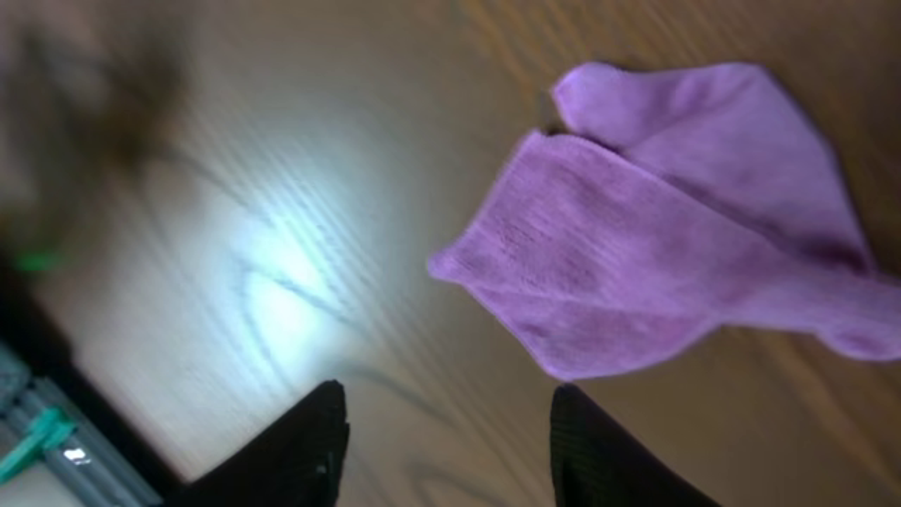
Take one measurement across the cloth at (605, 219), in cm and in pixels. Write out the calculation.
Actual size ≈ 22.3 cm
Edge pixels: (468, 228), (847, 205)
Size in pixels = √((847 - 468)² + (228 - 205)²) = 380 px
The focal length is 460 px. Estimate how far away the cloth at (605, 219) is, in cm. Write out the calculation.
Distance from the camera = focal length · actual size / size in pixels = 460 · 22.3 / 380 = 27.0 cm
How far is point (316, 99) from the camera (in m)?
0.297
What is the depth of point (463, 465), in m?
0.322
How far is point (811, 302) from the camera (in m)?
0.267
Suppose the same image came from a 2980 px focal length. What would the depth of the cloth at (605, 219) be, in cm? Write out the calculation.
Distance from the camera = focal length · actual size / size in pixels = 2980 · 22.3 / 380 = 174.9 cm
